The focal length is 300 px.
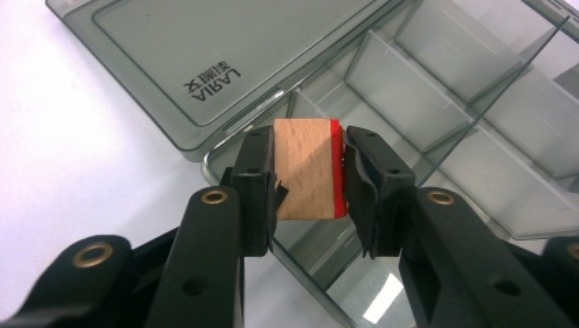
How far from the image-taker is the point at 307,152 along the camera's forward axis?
9.4cm

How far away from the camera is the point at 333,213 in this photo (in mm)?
90

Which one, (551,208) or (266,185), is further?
(551,208)

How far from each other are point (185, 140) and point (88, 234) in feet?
0.200

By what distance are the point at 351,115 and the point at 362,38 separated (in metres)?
0.042

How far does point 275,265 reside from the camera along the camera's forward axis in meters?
0.138

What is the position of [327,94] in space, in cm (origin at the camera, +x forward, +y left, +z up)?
(16.9, -2.2, 3.9)

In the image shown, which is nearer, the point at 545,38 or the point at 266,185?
the point at 266,185

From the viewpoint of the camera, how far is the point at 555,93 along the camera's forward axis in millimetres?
140

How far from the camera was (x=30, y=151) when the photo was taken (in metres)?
0.142

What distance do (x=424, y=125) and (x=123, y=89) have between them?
0.151 metres

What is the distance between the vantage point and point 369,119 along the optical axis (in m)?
0.167

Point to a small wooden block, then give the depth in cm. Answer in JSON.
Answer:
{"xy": [305, 168], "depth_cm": 9.2}

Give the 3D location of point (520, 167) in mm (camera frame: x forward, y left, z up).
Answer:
(123, -98, -2)

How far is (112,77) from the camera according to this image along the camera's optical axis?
146 millimetres

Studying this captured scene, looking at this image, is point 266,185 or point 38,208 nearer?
point 266,185

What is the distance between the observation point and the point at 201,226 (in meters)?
0.061

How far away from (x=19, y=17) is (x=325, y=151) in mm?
194
